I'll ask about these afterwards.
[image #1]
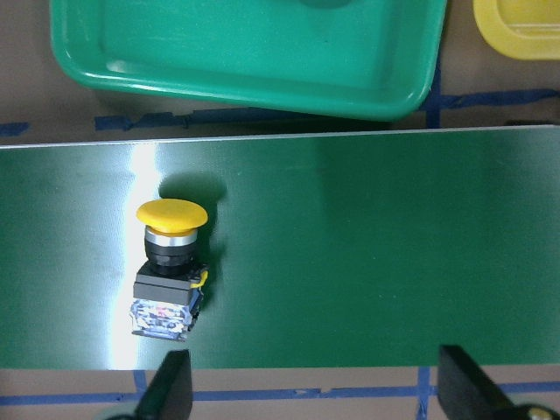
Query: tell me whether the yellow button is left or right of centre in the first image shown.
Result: Left
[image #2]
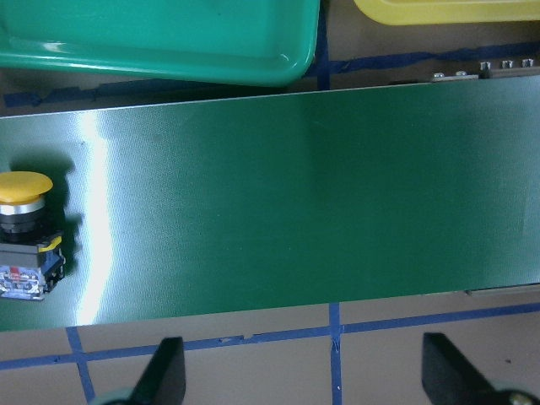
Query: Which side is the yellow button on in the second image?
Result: Left
